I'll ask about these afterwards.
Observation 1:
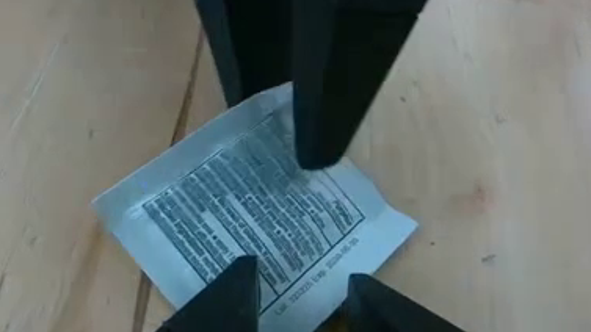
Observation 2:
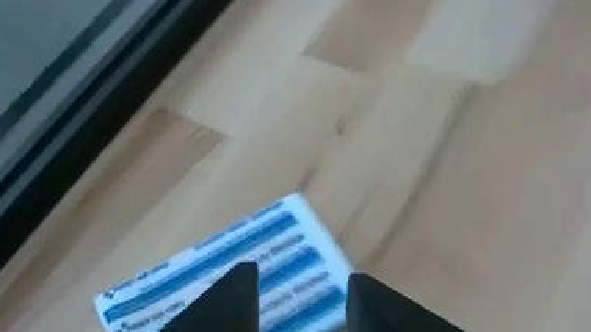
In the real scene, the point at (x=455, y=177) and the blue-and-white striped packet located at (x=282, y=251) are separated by 7 cm, point to point.
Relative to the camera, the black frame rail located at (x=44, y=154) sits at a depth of 21 cm.
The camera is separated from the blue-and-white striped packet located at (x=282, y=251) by 19 cm.
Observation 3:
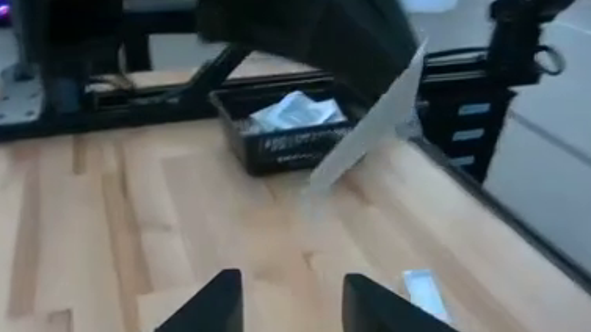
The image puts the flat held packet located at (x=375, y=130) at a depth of 18 cm.
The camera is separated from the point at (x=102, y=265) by 37 cm.
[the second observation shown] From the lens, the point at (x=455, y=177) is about 20 cm away.
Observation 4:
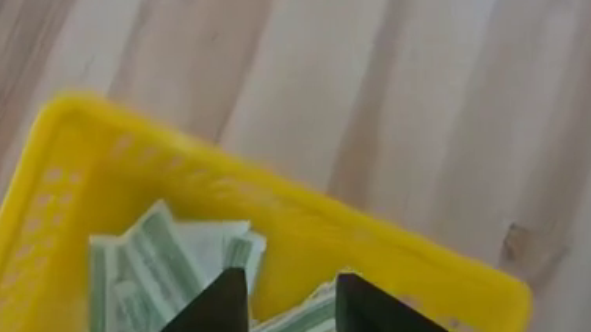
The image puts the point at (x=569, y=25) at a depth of 24 cm.
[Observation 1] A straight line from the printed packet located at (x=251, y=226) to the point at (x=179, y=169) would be 2 cm long.
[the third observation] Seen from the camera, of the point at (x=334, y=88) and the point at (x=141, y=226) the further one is the point at (x=334, y=88).
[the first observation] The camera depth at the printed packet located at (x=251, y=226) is 10 cm.
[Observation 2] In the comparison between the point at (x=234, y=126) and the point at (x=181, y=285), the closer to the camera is the point at (x=181, y=285).
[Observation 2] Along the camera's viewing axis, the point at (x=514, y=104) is 21 cm out.
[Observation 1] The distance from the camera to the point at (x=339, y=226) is 11 cm.
